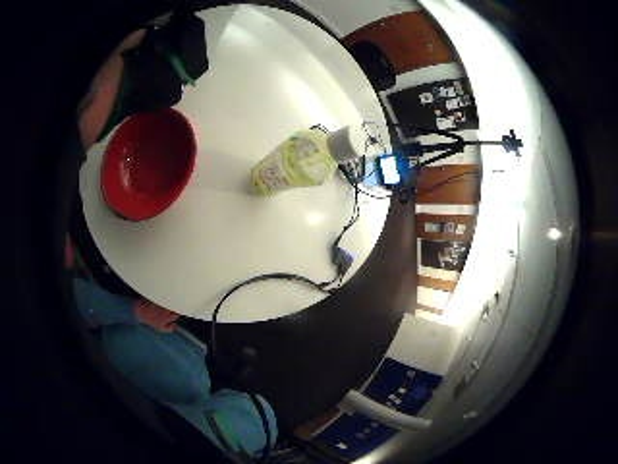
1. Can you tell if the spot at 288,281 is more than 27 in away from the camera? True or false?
False.
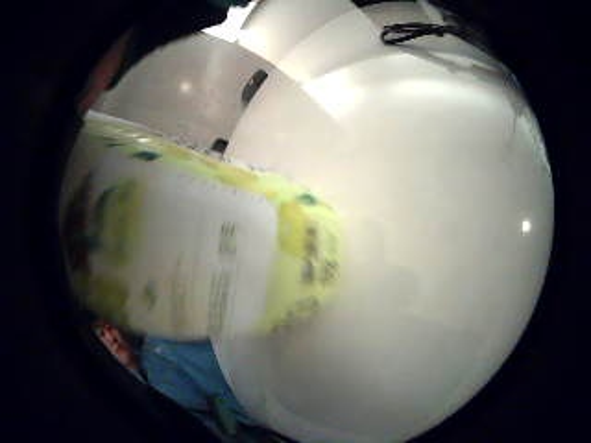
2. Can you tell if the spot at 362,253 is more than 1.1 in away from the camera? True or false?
True.
